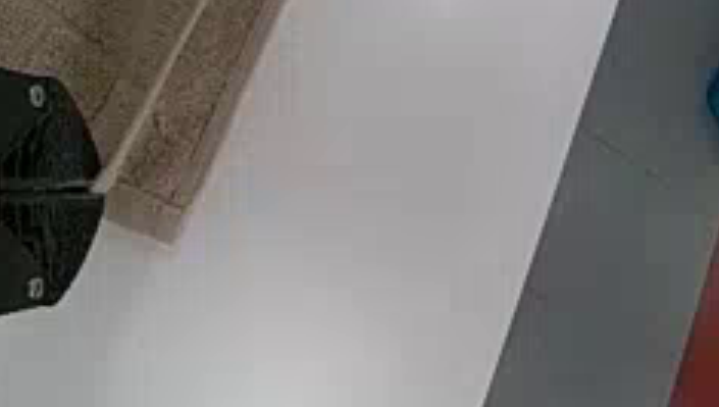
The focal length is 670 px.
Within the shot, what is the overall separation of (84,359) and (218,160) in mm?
93

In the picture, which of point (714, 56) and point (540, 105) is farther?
point (714, 56)

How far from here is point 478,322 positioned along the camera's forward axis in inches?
13.91

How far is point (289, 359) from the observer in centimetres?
29.5

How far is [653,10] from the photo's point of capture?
167.0 centimetres

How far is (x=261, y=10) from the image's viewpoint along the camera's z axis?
25.8 centimetres

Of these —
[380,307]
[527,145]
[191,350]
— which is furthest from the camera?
[527,145]

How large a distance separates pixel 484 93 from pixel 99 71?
192 millimetres

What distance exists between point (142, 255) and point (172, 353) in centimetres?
4.3

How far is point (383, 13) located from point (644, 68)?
1547mm

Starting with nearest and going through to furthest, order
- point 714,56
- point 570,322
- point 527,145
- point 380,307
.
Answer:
1. point 380,307
2. point 527,145
3. point 570,322
4. point 714,56

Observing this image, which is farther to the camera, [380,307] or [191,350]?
[380,307]

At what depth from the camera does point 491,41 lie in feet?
1.121

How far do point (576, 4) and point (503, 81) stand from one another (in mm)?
69

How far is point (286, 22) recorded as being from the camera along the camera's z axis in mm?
282

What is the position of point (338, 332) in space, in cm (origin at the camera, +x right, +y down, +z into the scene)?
(-1.0, 5.9, 30.8)

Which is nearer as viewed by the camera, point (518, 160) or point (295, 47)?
point (295, 47)

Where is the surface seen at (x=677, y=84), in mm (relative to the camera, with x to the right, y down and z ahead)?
(820, -310, 1749)

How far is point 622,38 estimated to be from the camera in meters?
1.621

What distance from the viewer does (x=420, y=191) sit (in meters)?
0.326

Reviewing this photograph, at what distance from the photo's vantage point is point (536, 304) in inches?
60.34

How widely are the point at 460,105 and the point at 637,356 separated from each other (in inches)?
63.88

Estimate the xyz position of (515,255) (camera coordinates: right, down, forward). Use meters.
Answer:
(0.083, 0.028, 0.363)
